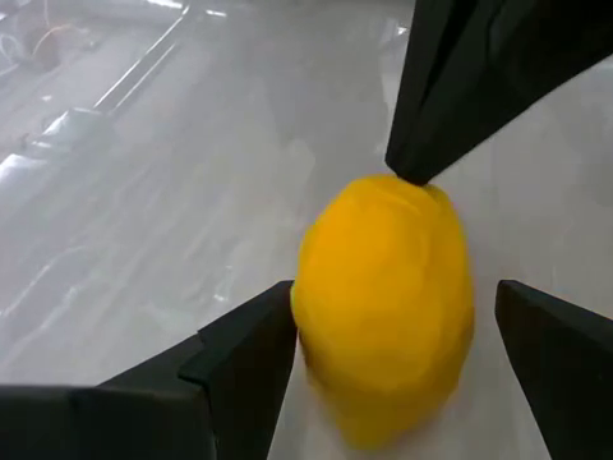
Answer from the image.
left-right and up-down from the gripper's centerline to the lemon at pixel [386, 299]: Left by 5 millimeters and up by 14 millimeters.
depth to the lemon at pixel [386, 299]: 83 millimeters.
